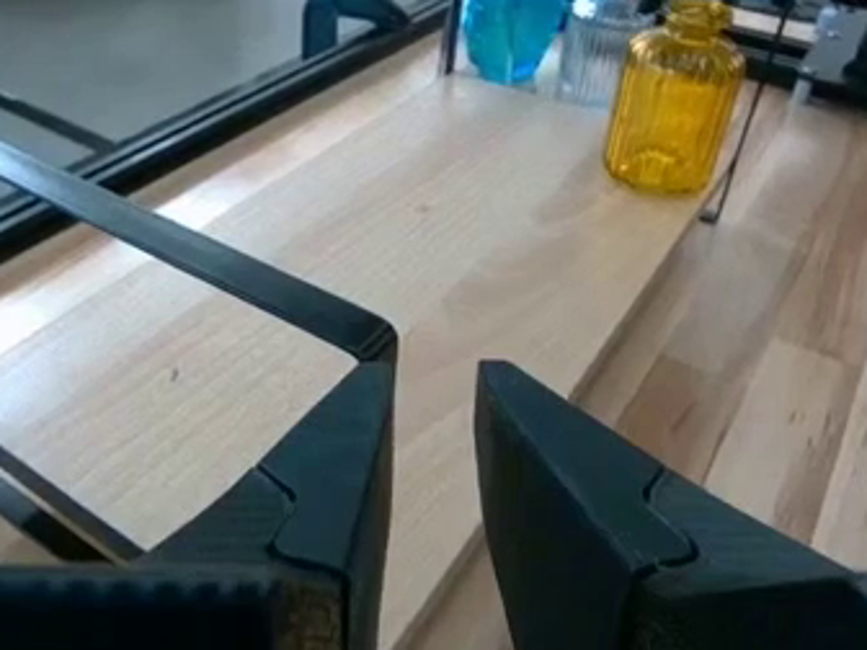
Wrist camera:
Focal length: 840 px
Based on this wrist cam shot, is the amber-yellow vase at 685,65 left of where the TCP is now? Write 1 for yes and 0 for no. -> 0
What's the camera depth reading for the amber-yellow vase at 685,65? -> approximately 43.3 centimetres
